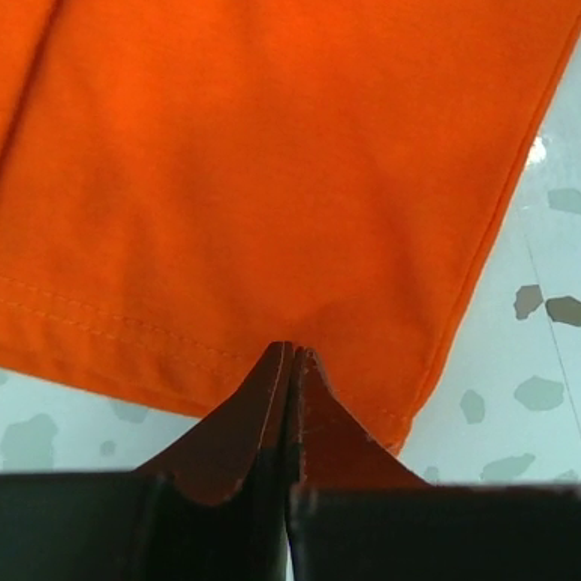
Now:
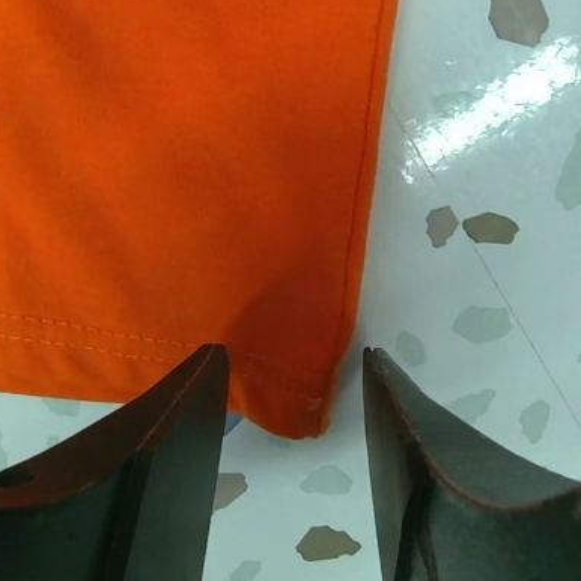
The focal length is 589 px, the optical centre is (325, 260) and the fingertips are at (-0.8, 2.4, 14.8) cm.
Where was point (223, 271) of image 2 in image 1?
[331, 308]
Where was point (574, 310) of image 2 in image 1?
out of view
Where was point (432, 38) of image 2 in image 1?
[561, 138]
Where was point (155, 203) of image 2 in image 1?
[286, 235]
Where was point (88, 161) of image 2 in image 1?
[237, 184]
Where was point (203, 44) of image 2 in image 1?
[374, 102]
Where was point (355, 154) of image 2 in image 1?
[481, 225]
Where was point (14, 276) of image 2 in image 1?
[128, 277]
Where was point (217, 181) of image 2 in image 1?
[348, 225]
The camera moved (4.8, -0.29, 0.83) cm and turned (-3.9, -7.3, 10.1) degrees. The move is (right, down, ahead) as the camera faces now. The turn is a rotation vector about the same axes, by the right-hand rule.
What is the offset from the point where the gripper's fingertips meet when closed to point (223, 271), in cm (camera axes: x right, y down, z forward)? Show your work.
Same point in image 1: (331, 308)
Lens distortion: small
Corrected for the turn = (331, 308) rotated by (3.9, 7.3, -10.1) degrees = (411, 260)
Parallax in x = 411 - 223 = 188 px
Pixels from centre = 411 - 325 = 86 px
Depth = (focal length · move right - pixels from centre · move ahead) / parallax = (589 · 4.8 - 86 · 0.83) / 188 = (2827.2 - 71.38) / 188 = 2755.82 / 188 = 14.7 cm
Right of the camera = (x - centre x) · depth / focal length = (223 - 325) · 14.7 / 589 = -2.5 cm
Down from the camera = (y - centre y) · depth / focal length = (271 - 260) · 14.7 / 589 = 0.3 cm
Offset = (right, down, depth) - fingertips = (-2.5, 0.3, 14.7) - (-0.8, 2.4, 14.8) = (-1.7, -2.1, -0.1) cm
Between the fingers? no
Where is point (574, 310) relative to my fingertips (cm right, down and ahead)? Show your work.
Same point in image 1: out of view, so can't triangulate
Depth by eye ≈ 15.5 cm
Right of the camera = (x - centre x) · depth / focal length = (574 - 325) · 15.5 / 589 = 6.6 cm
Down from the camera = (y - centre y) · depth / focal length = (310 - 260) · 15.5 / 589 = 1.3 cm
Offset = (right, down, depth) - fingertips = (6.6, 1.3, 15.5) - (-0.8, 2.4, 14.8) = (7.4, -1.1, 0.7) cm
Between the fingers? no
